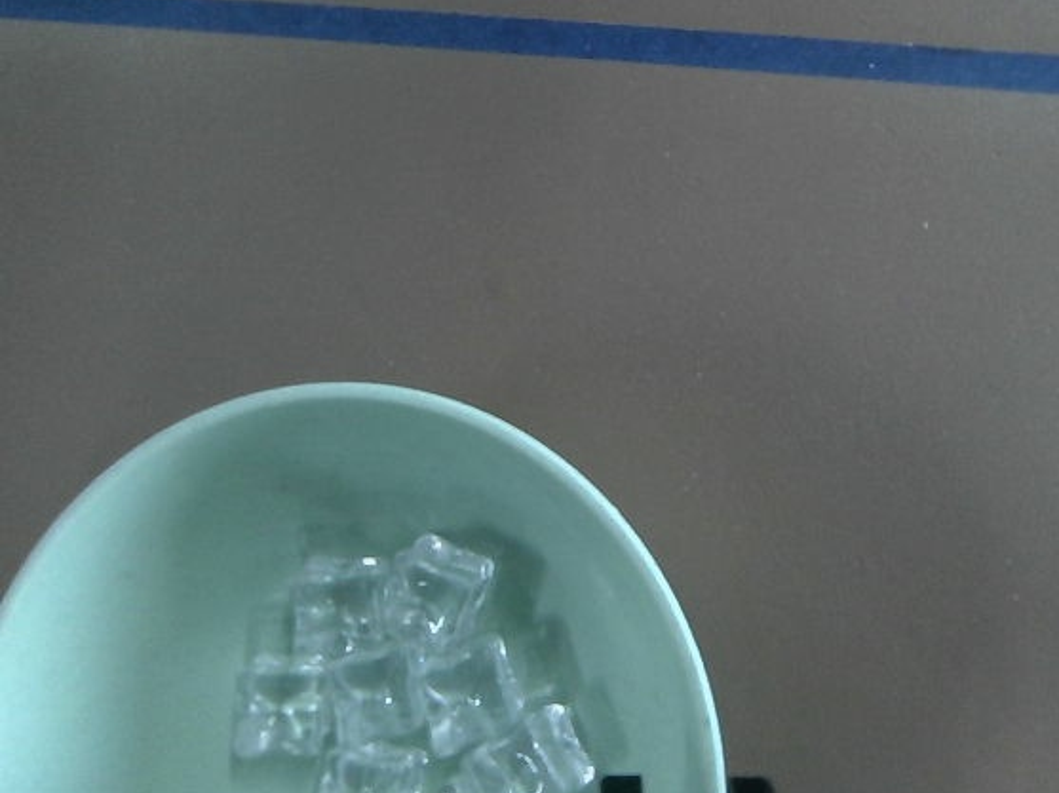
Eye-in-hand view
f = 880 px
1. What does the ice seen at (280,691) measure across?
2.1 centimeters.
